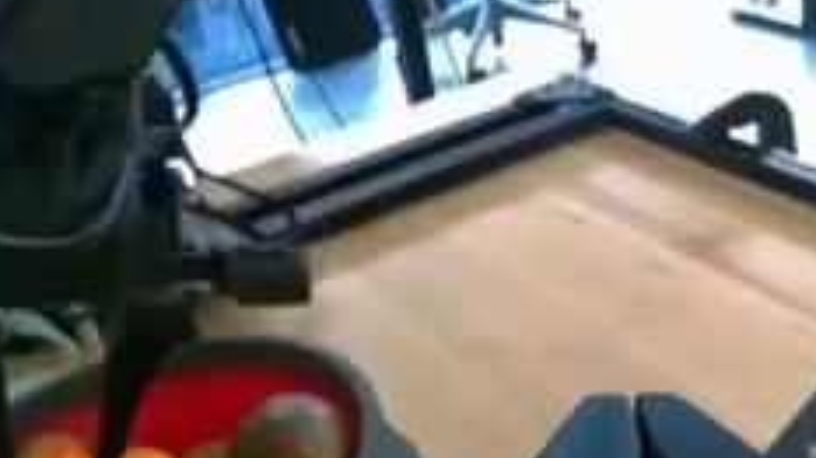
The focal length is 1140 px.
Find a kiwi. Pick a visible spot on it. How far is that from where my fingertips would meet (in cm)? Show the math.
Where the fingertips would meet: pixel (651, 429), depth ≈ 10.9 cm
Kiwi: pixel (288, 445), depth ≈ 43.5 cm
Forward = object depth - fingertip depth = 43.5 - 10.9 = 32.6 cm
Right of the fingertips ≈ -10.7 cm
Down from the fingertips ≈ 6.2 cm
Total distance = sqrt(forward^2 + right^2 + down^2) = sqrt(32.6^2 + (-10.7)^2 + 6.2^2) = 34.9 cm
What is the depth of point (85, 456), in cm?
47.8
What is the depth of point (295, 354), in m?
0.505
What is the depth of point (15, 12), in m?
0.330
